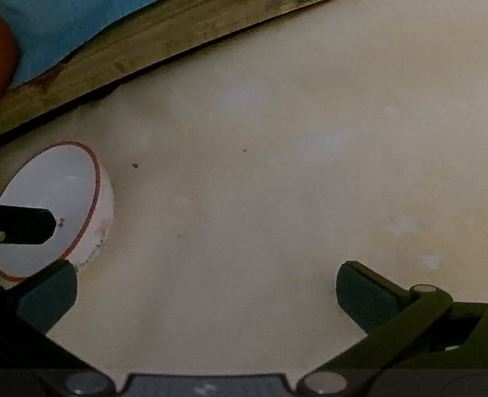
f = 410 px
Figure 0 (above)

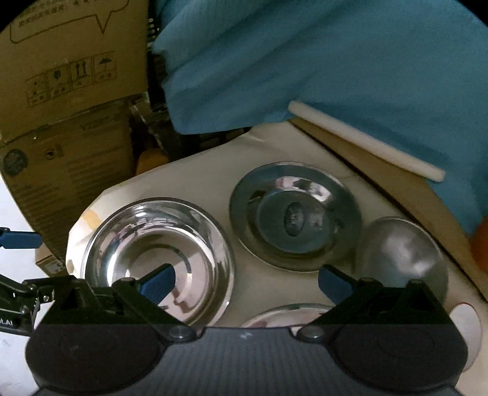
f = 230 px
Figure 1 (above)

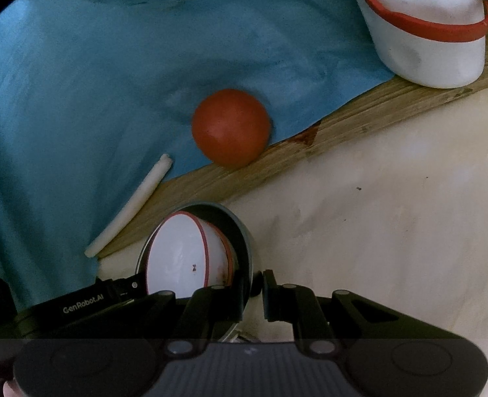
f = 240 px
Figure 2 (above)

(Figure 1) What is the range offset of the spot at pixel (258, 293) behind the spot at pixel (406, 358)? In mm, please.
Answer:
168 millimetres
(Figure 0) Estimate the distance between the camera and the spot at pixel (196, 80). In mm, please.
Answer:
233 millimetres
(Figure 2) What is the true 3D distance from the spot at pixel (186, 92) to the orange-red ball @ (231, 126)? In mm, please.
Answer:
61 millimetres
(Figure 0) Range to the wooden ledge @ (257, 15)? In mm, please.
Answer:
185 millimetres
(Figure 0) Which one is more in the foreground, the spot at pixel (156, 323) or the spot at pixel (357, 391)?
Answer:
the spot at pixel (357, 391)
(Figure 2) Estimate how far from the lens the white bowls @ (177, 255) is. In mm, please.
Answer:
167 millimetres
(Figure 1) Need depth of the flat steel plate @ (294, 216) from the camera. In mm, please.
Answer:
248 millimetres
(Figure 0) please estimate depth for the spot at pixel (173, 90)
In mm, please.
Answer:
239 millimetres
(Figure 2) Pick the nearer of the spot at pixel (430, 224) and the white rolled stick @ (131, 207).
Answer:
the spot at pixel (430, 224)
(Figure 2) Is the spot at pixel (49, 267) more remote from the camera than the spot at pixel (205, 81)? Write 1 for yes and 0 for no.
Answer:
1
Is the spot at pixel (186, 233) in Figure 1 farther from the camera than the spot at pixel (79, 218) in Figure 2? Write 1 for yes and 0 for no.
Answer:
0
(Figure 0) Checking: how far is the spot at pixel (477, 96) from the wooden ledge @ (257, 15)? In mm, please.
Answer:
114 millimetres
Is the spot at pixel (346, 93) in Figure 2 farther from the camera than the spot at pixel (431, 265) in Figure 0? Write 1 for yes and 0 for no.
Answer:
1
